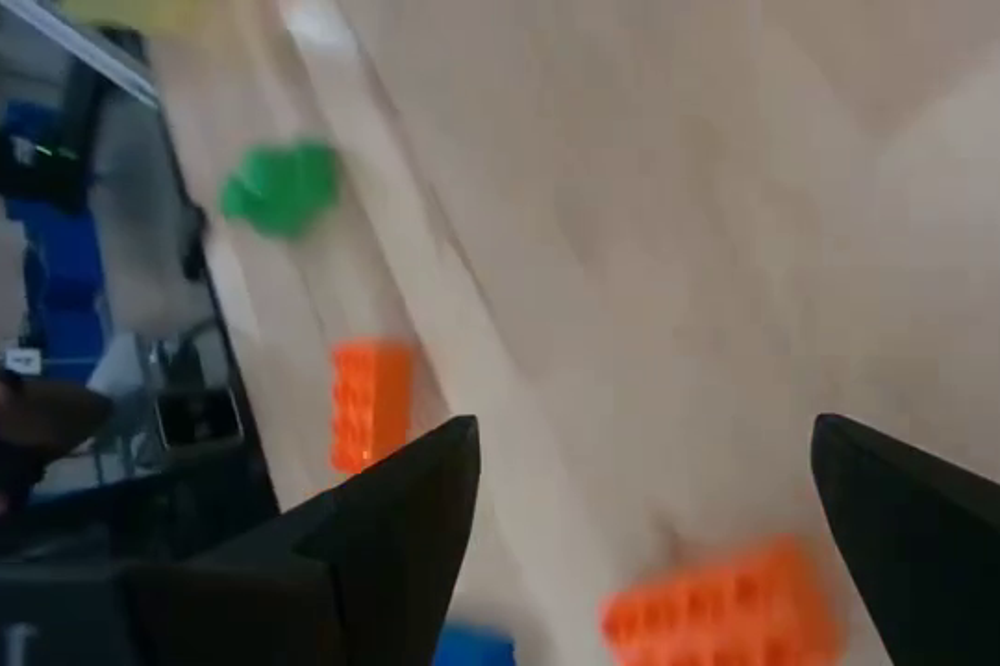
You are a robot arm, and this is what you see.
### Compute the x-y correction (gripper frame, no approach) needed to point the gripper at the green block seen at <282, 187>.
Left 16.3 cm, up 2.2 cm.

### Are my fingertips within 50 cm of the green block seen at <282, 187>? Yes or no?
Yes.

